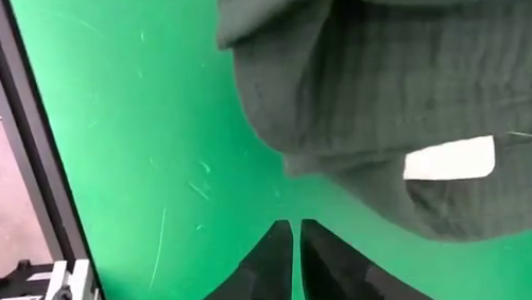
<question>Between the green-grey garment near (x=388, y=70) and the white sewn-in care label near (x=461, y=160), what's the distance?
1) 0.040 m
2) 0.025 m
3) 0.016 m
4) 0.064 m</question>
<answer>1</answer>
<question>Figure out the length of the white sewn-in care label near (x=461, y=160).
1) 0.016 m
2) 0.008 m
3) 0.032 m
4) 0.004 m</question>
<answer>3</answer>
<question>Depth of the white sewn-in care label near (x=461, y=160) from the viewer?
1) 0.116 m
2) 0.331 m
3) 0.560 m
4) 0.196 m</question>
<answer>1</answer>
